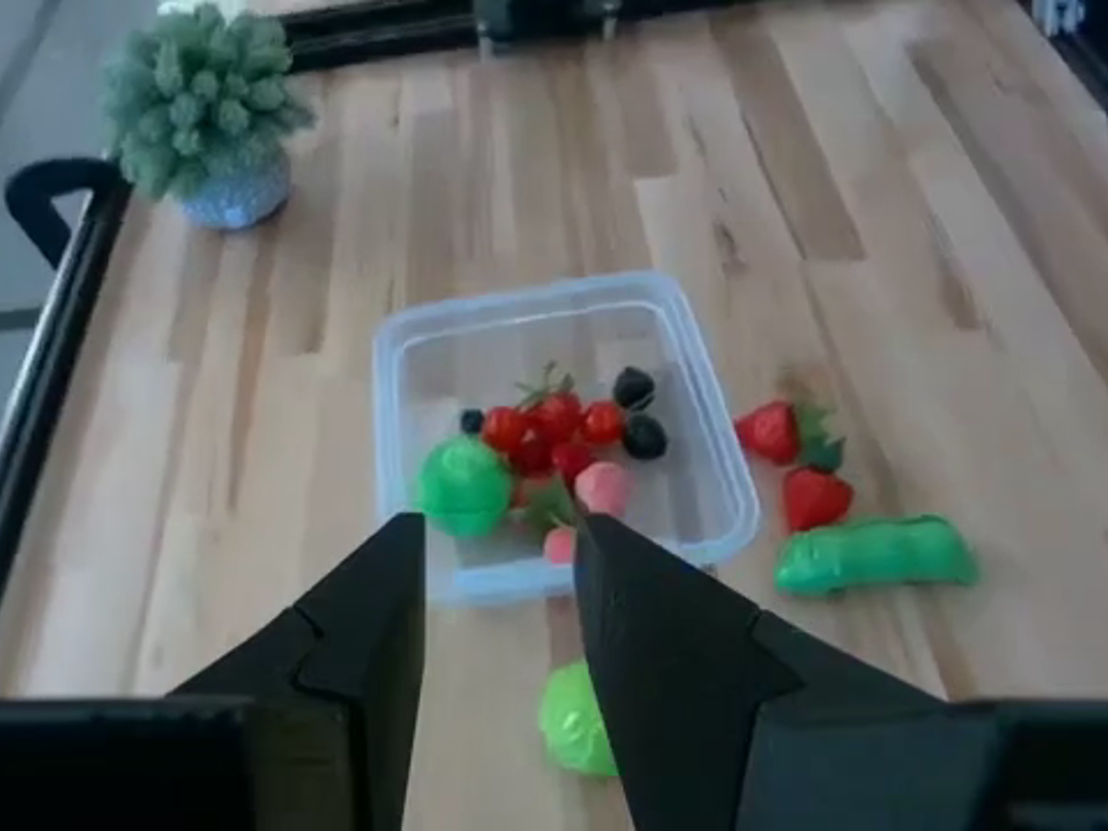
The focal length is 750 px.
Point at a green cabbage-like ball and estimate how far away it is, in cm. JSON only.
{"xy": [465, 472], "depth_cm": 38.3}
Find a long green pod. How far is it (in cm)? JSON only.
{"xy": [873, 552], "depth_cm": 35.1}
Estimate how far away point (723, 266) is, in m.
0.501
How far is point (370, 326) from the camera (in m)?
0.519
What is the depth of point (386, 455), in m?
0.378
